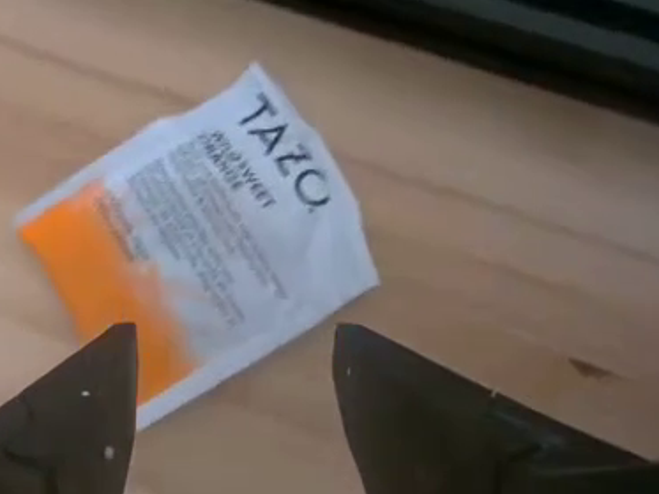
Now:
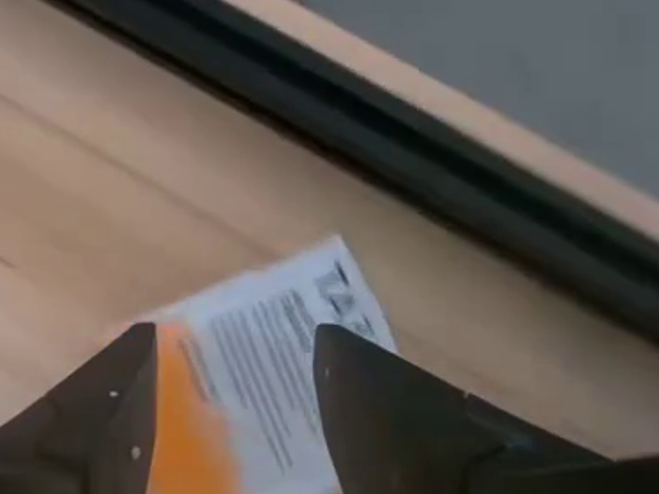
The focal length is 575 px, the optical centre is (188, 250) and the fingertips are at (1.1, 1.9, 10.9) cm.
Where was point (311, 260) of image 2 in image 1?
[232, 95]
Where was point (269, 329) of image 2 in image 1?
[191, 172]
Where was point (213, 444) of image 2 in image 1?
[146, 306]
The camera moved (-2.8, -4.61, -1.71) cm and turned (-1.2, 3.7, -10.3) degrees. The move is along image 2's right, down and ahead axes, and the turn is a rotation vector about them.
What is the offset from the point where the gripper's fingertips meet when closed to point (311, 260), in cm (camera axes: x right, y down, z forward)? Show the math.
Same point in image 1: (232, 95)
Lens distortion: small
With the camera's turn undone = (232, 95) rotated by (1.2, -3.7, 10.3) degrees = (223, 90)
Disparity in y = 90 − 260 = -170 px
Pixels from centre = 90 − 250 = -160 px
Depth = (focal length × move down − pixels from centre × move ahead) ÷ disparity = (575 × (-4.61) − (-160) × (-1.71)) ÷ (-170) = (-2650.75 − 273.6) ÷ (-170) = -2924.35 ÷ (-170) = 17.2 cm
Right of the camera = (x − centre x) × depth ÷ focal length = (311 − 188) × 17.2 ÷ 575 = 3.7 cm
Down from the camera = (y − centre y) × depth ÷ focal length = (260 − 250) × 17.2 ÷ 575 = 0.3 cm
From the fingertips = (right, down, depth) − fingertips = (3.7, 0.3, 17.2) − (1.1, 1.9, 10.9) = (2.6, -1.6, 6.3) cm
Would the fingertips close on that exact spot? no
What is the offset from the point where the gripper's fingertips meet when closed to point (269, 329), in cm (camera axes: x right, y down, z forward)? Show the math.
Same point in image 1: (191, 172)
Lens distortion: small
With the camera's turn undone = (191, 172) rotated by (1.2, -3.7, 10.3) degrees = (169, 158)
Disparity in y = 158 − 329 = -171 px
Pixels from centre = 158 − 250 = -92 px
Depth = (focal length × move down − pixels from centre × move ahead) ÷ disparity = (575 × (-4.61) − (-92) × (-1.71)) ÷ (-171) = (-2650.75 − 157.32) ÷ (-171) = -2808.07 ÷ (-171) = 16.4 cm
Right of the camera = (x − centre x) × depth ÷ focal length = (269 − 188) × 16.4 ÷ 575 = 2.3 cm
Down from the camera = (y − centre y) × depth ÷ focal length = (329 − 250) × 16.4 ÷ 575 = 2.3 cm
From the fingertips = (right, down, depth) − fingertips = (2.3, 2.3, 16.4) − (1.1, 1.9, 10.9) = (1.2, 0.4, 5.5) cm
Would the fingertips close on that exact spot? no
